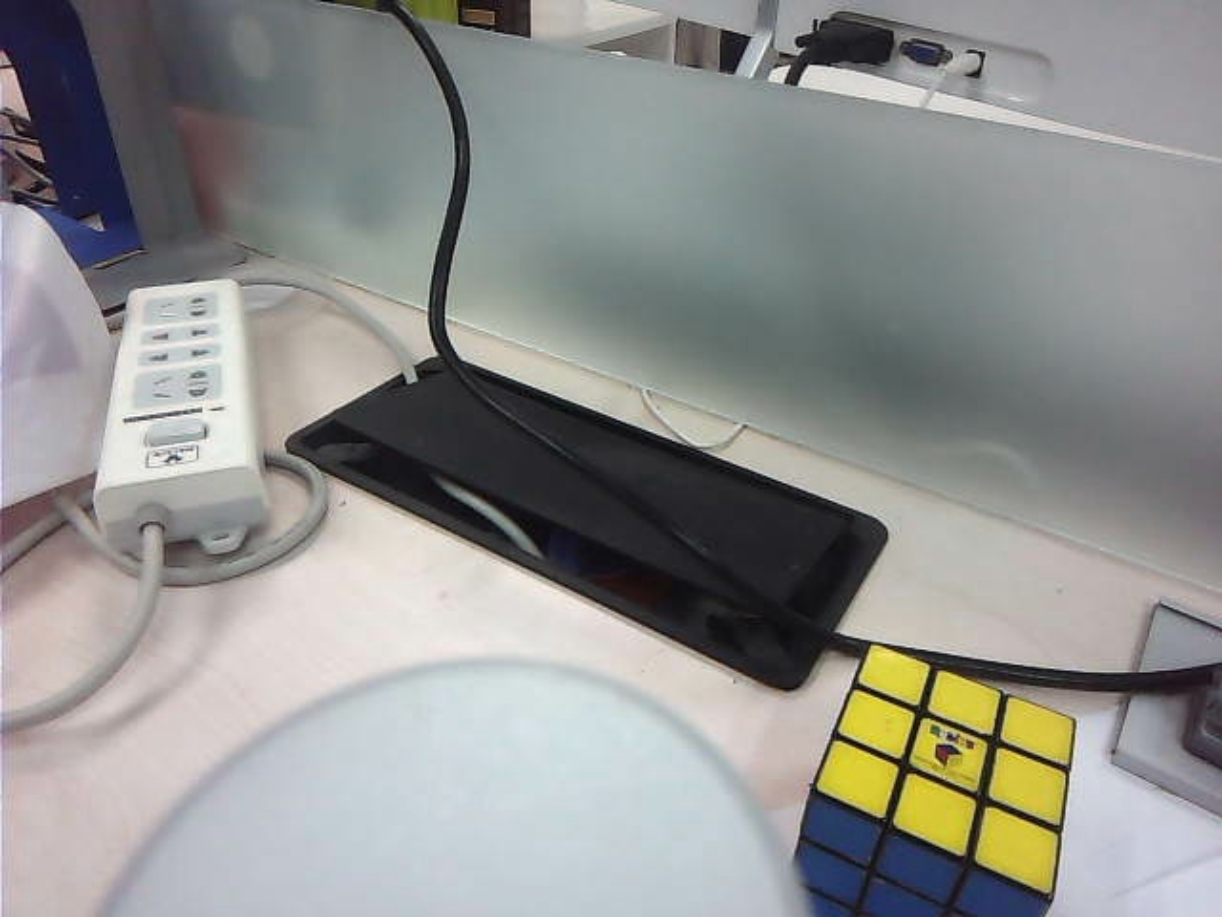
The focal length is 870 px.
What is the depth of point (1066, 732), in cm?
22.9
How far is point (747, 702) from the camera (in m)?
0.304
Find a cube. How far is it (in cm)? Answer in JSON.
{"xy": [936, 805], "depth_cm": 21.1}
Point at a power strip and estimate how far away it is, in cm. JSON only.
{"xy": [182, 402], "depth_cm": 36.7}
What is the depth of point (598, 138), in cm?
41.3
